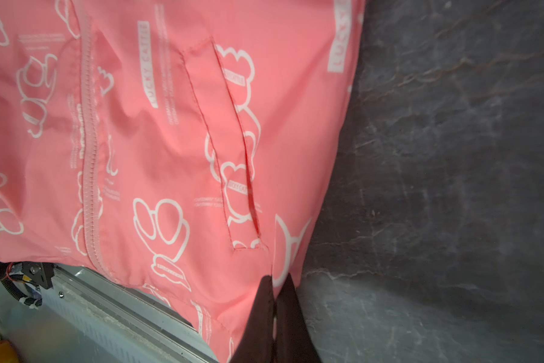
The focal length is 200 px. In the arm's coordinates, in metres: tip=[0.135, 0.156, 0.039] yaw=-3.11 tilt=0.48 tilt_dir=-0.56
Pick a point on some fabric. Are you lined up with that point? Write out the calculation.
Fabric: at (166, 112)
Spot straight below the gripper: (297, 254)
Gap right in the picture ≈ -0.072 m
Gap up in the picture ≈ 0.079 m
Picture right, in the arm's axes = (cos(yaw), sin(yaw)) = (cos(-3.11), sin(-3.11)) = (-1.000, -0.032)
Picture up, in the arm's axes = (-sin(yaw), cos(yaw)) = (0.032, -1.000)
Move = gap right · picture right + gap up · picture up = -0.072 · (-1.000, -0.032) + 0.079 · (0.032, -1.000) = (0.075, -0.077) m
New position = tip + move = (0.135, 0.156) + (0.075, -0.077) = (0.210, 0.079) m
Distance to move = √(0.075² + (-0.077)²) = 0.107 m
Lined up (within 0.02 m)? 0.107 ≥ 0.02, so no
